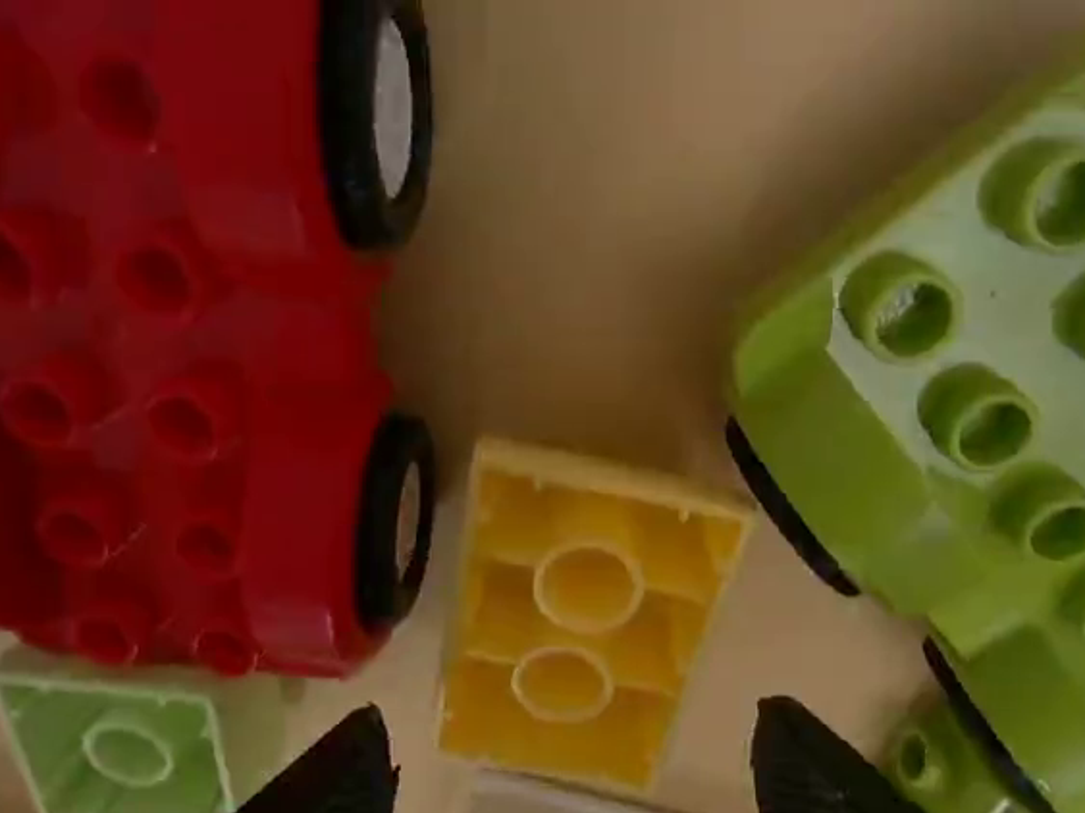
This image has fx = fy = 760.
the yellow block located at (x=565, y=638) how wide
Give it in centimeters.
Looks like 3.0 cm.

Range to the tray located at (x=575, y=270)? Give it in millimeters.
Roughly 96 mm.

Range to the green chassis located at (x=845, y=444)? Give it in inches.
It's roughly 3.0 in from the lens.

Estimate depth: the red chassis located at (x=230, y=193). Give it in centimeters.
Roughly 6.6 cm from the viewpoint.

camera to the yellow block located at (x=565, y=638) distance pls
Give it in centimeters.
The depth is 9.5 cm.

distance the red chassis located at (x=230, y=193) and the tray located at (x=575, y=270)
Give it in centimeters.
Best guess: 4.3 cm.

